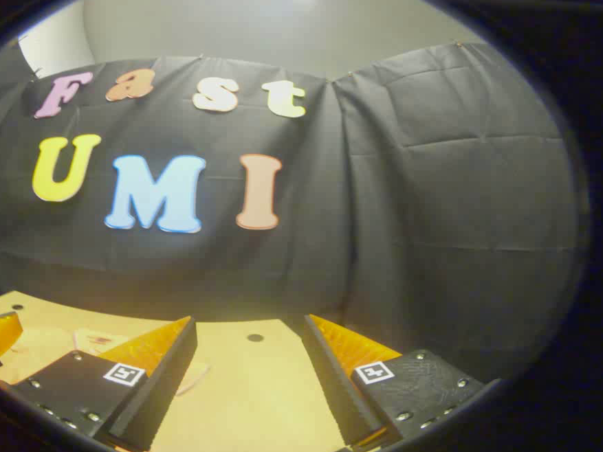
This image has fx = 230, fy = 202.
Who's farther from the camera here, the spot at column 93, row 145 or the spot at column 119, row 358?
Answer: The spot at column 93, row 145
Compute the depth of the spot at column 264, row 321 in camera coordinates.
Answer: 70.3 centimeters
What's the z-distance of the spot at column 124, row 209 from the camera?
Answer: 54.9 centimeters
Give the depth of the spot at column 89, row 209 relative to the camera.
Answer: 47.8 centimeters
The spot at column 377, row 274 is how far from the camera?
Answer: 74.1 centimeters
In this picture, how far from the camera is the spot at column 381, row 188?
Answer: 77.1 centimeters
